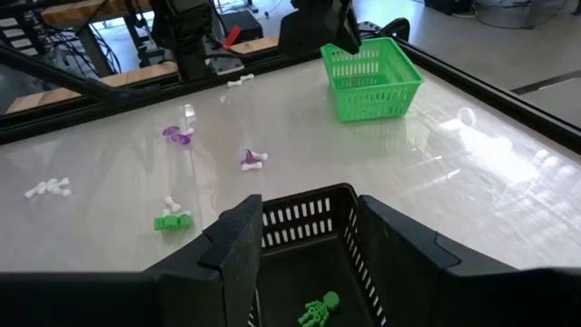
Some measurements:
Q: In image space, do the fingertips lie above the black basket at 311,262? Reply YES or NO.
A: YES
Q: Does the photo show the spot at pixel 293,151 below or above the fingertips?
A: above
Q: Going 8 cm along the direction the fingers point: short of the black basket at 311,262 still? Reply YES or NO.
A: YES
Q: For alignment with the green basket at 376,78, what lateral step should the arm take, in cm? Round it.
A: 13 right
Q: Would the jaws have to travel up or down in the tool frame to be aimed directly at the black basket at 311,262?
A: down
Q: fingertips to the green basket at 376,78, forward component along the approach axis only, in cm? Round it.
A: 40
